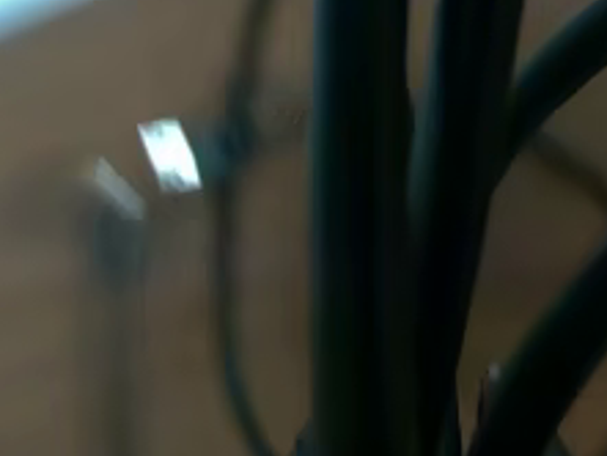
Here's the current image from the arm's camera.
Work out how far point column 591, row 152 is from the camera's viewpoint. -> about 26.6 centimetres
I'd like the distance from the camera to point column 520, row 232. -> about 26.1 centimetres
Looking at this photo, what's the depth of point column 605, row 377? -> about 23.8 centimetres
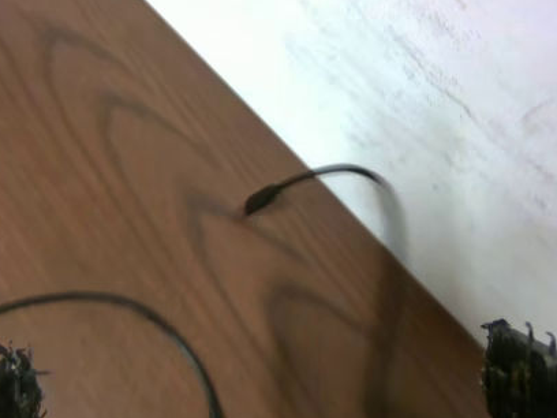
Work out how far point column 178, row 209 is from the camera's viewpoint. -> about 32.8 centimetres
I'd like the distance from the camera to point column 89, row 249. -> about 29.4 centimetres
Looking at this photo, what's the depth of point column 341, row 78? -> about 30.8 centimetres
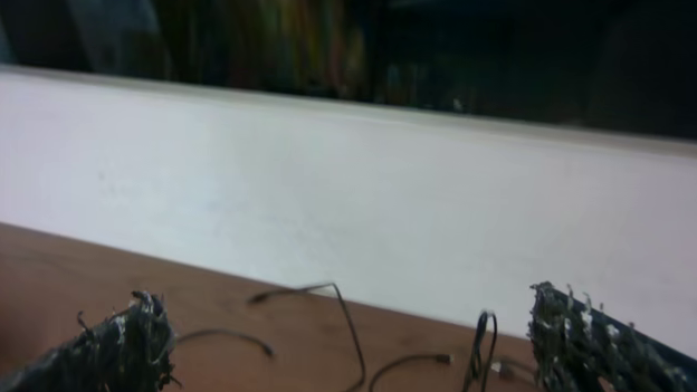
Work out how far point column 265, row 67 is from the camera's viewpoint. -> about 72.6 centimetres
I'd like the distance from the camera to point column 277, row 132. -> about 67.0 centimetres
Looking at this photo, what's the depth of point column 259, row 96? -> about 67.2 centimetres
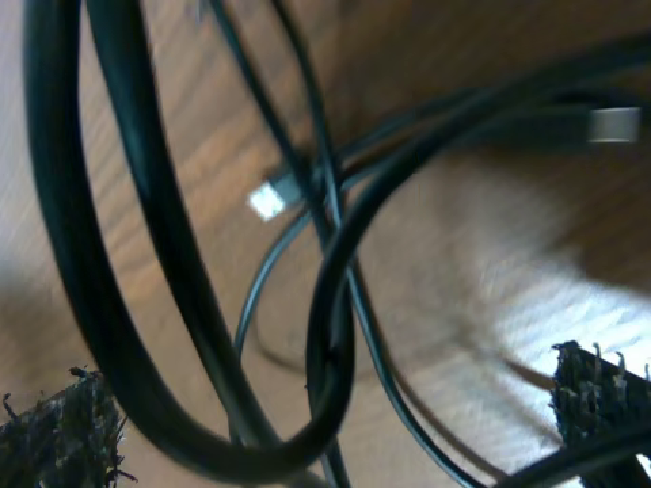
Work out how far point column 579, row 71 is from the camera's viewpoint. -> about 11.1 centimetres
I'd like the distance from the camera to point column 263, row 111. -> about 16.8 centimetres
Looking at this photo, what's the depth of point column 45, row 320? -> about 31.9 centimetres
